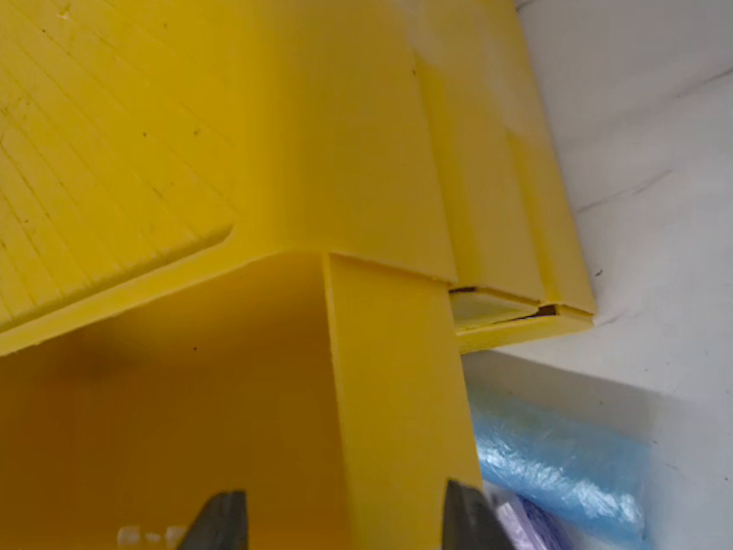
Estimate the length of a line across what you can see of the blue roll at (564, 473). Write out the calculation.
True size ≈ 3.9 cm
Edge pixels: (545, 508), (592, 424)
Apparent size = √((592 - 545)² + (508 - 424)²) = 96 px
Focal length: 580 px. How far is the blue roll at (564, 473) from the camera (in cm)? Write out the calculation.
Distance = focal length × true size / apparent size = 580 × 3.9 / 96 = 23.6 cm
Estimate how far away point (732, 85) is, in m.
0.264
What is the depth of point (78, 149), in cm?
16.8
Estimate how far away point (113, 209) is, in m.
0.151
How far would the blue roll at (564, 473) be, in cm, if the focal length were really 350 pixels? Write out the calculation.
Distance = focal length × true size / apparent size = 350 × 3.9 / 96 = 14.2 cm
